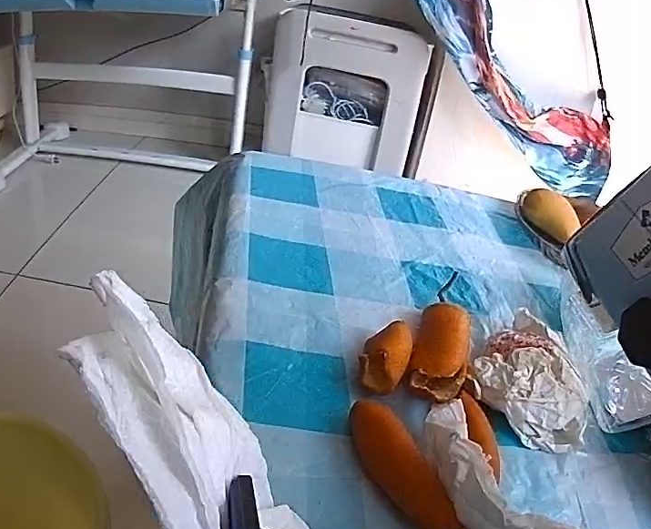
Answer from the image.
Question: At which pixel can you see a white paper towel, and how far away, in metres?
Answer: (x=173, y=436), 0.097 metres

